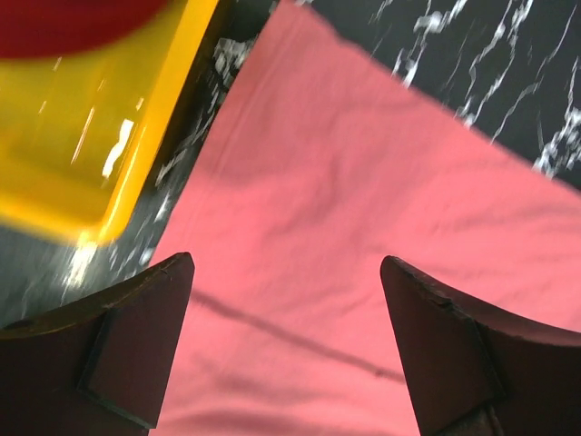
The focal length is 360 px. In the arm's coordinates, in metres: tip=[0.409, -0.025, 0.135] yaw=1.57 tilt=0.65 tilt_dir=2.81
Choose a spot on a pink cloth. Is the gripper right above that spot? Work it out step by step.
Pink cloth: at (329, 170)
Where the gripper would land: (249, 207)
Gap right in the image: about 0.061 m
Gap up in the image: about 0.026 m
Image right, in the arm's axes = (cos(yaw), sin(yaw)) = (cos(1.57), sin(1.57)) = (0.001, 1.000)
Image up, in the arm's axes = (-sin(yaw), cos(yaw)) = (-1.000, 0.001)
Move = gap right * image right + gap up * image up = 0.061 * (0.001, 1.000) + 0.026 * (-1.000, 0.001) = (-0.026, 0.061) m
Target = tip + move = (0.409, -0.025) + (-0.026, 0.061) = (0.383, 0.036) m
Distance to move = sqrt((-0.026)^2 + 0.061^2) = 0.066 m
Lined up (within 0.02 m)? 0.066 >= 0.02, so no
